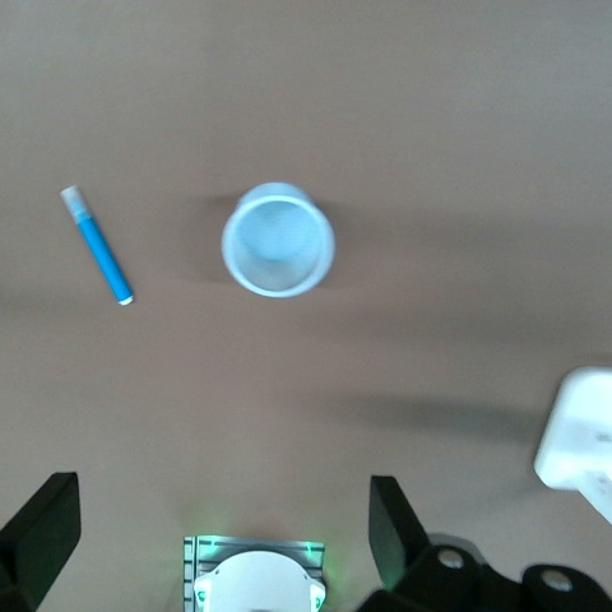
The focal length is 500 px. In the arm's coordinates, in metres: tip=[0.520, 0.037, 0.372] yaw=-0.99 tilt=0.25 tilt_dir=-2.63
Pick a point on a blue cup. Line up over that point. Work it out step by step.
Blue cup: at (278, 240)
Where the gripper would land: (254, 237)
Offset right in the image ≈ 0.024 m
Offset up in the image ≈ -0.004 m
Image right, in the arm's axes = (cos(yaw), sin(yaw)) = (cos(-0.99), sin(-0.99)) = (0.549, -0.836)
Image up, in the arm's axes = (-sin(yaw), cos(yaw)) = (0.836, 0.549)
Move = offset right × image right + offset up × image up = 0.024 × (0.549, -0.836) + (-0.004) × (0.836, 0.549) = (0.010, -0.022) m
New position = tip + move = (0.520, 0.037) + (0.010, -0.022) = (0.530, 0.015) m
Length of the move = √(0.010² + (-0.022)²) = 0.024 m
Lined up before the move (within 0.02 m)? 0.024 ≥ 0.02, so no
